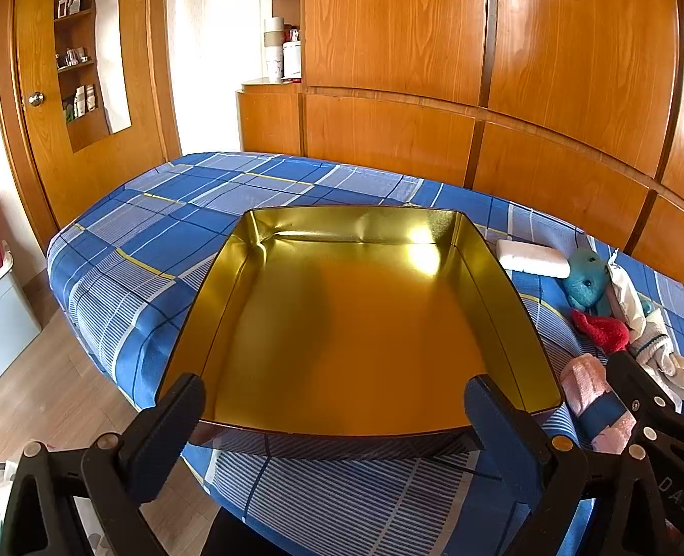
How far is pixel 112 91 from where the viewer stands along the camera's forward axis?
1412mm

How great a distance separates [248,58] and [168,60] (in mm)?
669

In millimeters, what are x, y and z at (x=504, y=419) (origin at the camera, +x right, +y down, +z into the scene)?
(49, 42, 77)

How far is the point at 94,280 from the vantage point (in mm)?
333

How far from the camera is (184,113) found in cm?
145.9

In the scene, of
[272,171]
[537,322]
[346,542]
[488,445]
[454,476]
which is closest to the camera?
[488,445]

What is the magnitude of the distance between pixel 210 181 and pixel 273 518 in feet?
1.943

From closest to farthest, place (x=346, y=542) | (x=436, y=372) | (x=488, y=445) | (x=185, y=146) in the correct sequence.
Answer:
(x=488, y=445), (x=346, y=542), (x=436, y=372), (x=185, y=146)

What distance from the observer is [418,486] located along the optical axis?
171mm

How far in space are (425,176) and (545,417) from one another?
529mm

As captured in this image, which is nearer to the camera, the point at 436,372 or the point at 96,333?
the point at 436,372

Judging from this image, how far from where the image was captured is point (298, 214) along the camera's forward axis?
38.0 cm

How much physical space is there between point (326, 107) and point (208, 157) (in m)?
0.339

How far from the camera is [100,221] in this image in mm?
469

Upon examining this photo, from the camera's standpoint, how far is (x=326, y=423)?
0.213 metres

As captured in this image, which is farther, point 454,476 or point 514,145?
point 514,145

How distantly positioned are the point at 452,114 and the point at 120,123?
5.703 ft

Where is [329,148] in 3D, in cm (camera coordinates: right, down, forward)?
(-2.8, -29.3, 66.2)

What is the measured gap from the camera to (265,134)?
741 millimetres

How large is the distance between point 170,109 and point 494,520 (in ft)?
6.824

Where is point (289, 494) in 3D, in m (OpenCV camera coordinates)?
(-0.035, 0.147, 0.172)

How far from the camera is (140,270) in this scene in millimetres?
346

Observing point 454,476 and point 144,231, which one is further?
point 144,231
